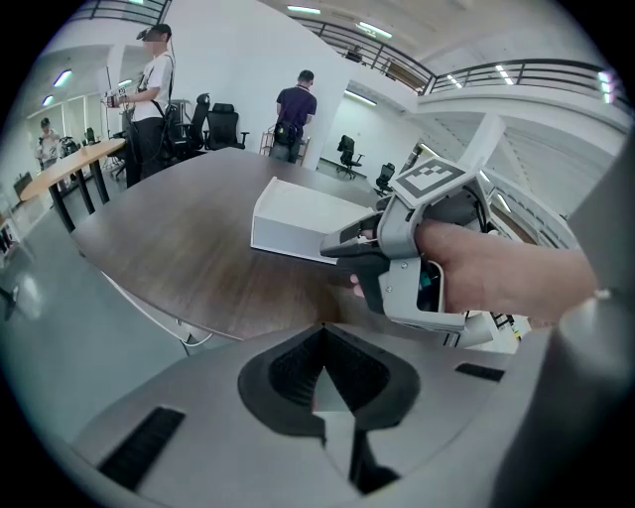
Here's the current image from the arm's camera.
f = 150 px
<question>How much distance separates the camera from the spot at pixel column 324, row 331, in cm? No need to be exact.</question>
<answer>Around 10 centimeters.</answer>
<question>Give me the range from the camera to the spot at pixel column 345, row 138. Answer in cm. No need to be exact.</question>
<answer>Around 386 centimeters.</answer>
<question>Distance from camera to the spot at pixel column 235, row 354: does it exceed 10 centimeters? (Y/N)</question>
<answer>N.</answer>
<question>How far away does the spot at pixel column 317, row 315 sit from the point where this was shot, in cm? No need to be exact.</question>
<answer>Around 21 centimeters.</answer>
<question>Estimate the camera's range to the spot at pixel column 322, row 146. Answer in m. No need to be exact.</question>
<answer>Around 2.30 meters.</answer>
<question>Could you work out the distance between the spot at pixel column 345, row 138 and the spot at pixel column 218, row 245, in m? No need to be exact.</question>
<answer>Around 5.09 meters.</answer>
